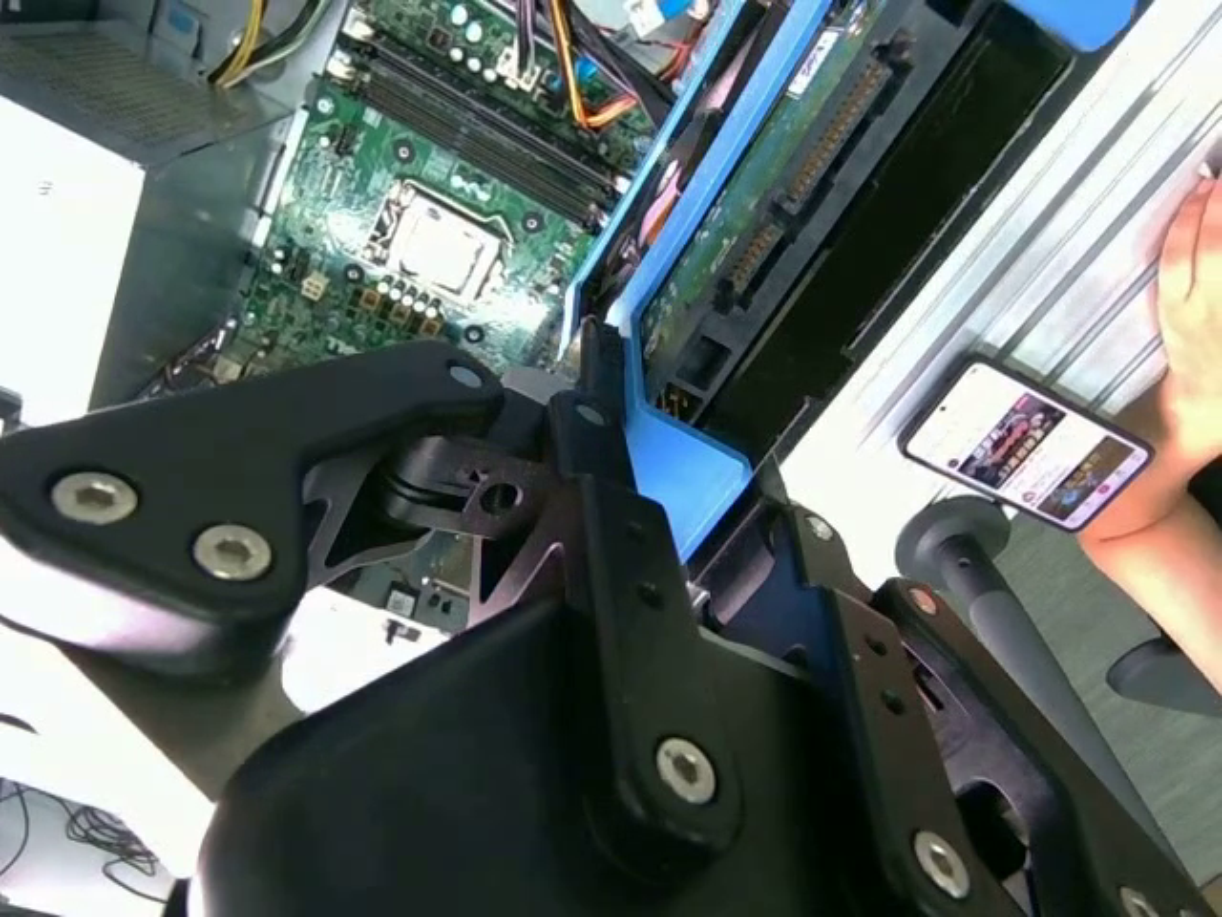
<question>To grasp the phone @ <995, 430>, what opening width is needed?</question>
<answer>About 8.0 cm, judging by the image.</answer>
<question>What's the distance from my viewpoint to the phone @ <995, 430>?</question>
<answer>48.3 cm or so.</answer>
